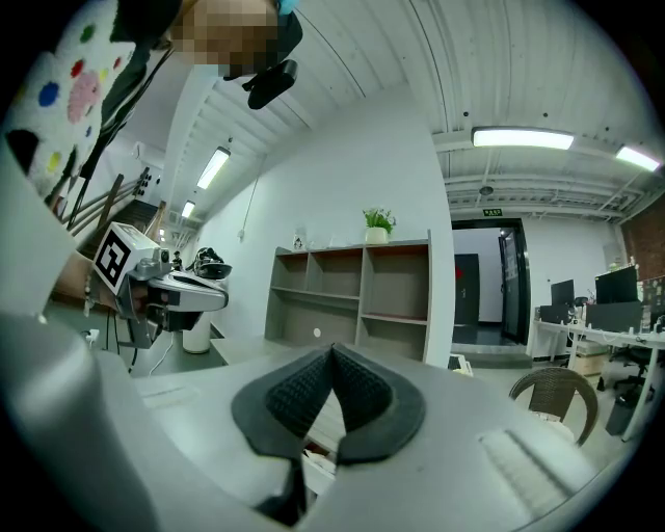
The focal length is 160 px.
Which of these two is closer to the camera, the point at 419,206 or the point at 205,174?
the point at 419,206

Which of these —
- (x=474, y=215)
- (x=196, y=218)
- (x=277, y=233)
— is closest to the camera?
(x=277, y=233)

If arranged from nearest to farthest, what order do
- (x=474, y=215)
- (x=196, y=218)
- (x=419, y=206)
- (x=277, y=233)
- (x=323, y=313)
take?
(x=419, y=206)
(x=323, y=313)
(x=277, y=233)
(x=474, y=215)
(x=196, y=218)

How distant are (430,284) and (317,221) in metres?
0.77

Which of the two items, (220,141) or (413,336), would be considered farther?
(220,141)

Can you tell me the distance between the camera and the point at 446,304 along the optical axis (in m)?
0.52

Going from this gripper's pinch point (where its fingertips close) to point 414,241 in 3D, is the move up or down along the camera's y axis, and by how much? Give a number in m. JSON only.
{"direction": "up", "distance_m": 0.136}

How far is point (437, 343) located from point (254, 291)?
4.445ft

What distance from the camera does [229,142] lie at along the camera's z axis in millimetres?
1678

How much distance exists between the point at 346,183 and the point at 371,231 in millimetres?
491

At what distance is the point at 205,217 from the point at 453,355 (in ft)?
19.21

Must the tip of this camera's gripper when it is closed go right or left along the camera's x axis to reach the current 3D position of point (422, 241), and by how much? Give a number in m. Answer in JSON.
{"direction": "right", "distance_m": 0.336}

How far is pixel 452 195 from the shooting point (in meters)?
2.25

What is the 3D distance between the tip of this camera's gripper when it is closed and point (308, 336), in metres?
0.86

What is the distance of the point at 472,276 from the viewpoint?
9.864 feet

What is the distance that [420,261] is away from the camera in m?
0.61

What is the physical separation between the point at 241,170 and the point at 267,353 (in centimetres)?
293.3

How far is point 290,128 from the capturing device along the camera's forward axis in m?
1.61

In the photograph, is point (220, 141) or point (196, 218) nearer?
point (220, 141)

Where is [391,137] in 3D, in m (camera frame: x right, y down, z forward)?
(0.394, -0.831, 0.831)

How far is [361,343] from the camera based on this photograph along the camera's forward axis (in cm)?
59.5

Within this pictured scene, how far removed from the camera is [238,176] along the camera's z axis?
7.978ft

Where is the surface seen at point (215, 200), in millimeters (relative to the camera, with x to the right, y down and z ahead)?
(-2758, -1529, 3101)

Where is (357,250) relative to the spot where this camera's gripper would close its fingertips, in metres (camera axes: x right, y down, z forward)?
(0.127, -0.112, 0.592)

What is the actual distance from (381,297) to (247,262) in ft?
4.40

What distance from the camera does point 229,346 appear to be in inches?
25.93

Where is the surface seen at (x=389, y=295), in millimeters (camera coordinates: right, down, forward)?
(255, 140, 662)
